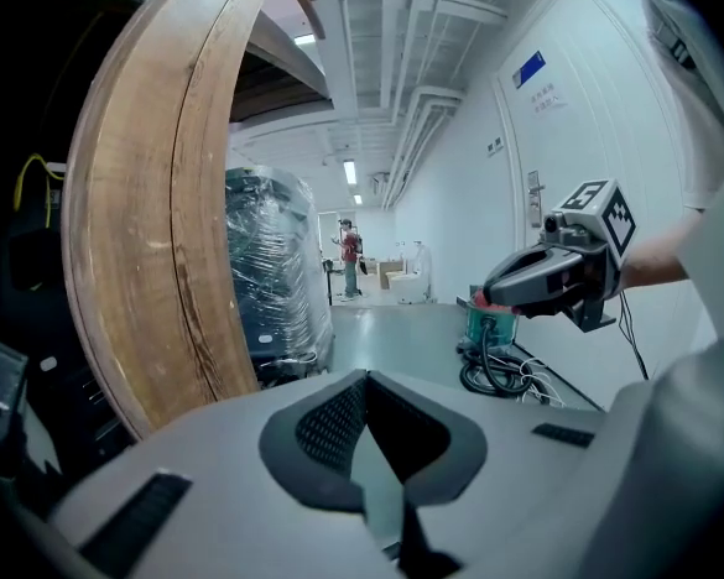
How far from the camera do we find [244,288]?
61.0 centimetres

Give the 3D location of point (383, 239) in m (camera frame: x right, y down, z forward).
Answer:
(0.553, -1.324, 4.776)

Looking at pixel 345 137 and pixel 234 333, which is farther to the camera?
pixel 345 137

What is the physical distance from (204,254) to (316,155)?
3641 mm

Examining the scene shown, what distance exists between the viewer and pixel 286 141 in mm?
2349

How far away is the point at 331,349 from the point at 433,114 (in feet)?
8.79

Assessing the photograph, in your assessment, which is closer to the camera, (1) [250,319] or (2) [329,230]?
(1) [250,319]

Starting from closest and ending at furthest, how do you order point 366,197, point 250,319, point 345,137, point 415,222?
point 250,319
point 345,137
point 415,222
point 366,197

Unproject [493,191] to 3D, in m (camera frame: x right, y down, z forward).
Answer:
(1.060, -0.788, 1.199)

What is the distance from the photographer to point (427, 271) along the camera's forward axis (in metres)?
3.19

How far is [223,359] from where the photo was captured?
0.578 ft

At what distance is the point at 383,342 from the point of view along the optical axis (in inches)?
55.96

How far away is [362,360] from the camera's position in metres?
1.19

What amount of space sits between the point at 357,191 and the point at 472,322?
169.29 inches

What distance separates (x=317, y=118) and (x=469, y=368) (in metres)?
2.92

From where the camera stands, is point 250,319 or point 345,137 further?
point 345,137

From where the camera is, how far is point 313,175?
3646 mm

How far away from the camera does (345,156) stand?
308.2cm

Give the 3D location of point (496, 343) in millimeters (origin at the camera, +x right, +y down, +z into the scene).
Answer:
(832, 344, 986)

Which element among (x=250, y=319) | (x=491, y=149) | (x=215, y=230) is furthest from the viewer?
(x=491, y=149)

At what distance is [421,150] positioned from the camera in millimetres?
2376

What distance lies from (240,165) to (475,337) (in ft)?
14.50

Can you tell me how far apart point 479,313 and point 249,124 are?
3162 mm
